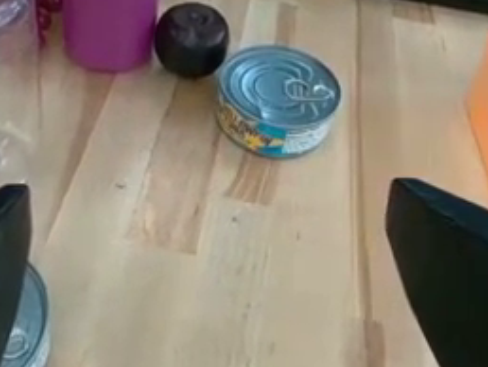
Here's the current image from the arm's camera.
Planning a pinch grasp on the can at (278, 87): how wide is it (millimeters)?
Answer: approx. 82 mm
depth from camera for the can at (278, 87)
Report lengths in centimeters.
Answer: approx. 42.5 cm
